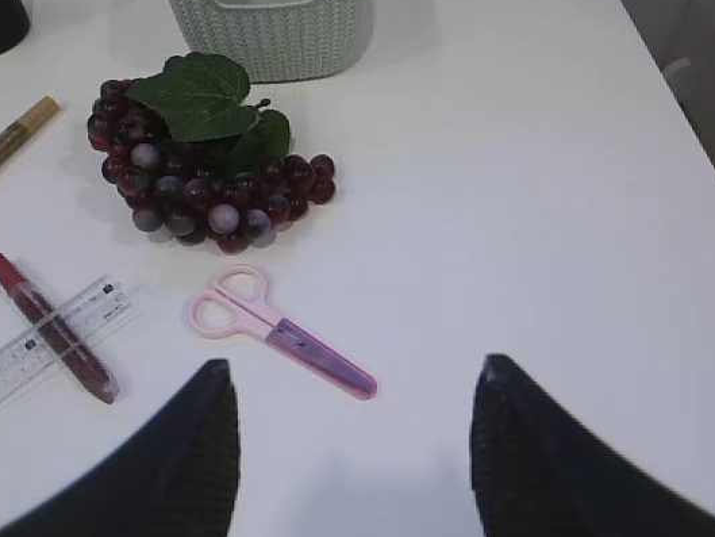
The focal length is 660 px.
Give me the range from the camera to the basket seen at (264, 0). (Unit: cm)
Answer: Around 44.8 cm.
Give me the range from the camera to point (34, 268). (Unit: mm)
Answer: 417 mm, roughly.
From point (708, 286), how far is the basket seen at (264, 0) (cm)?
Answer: Estimated: 33.9 cm.
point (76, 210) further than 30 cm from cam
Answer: yep
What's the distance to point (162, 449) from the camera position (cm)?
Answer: The camera is 8.7 cm from point (162, 449).
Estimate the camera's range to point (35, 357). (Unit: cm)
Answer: It's 37.0 cm away.
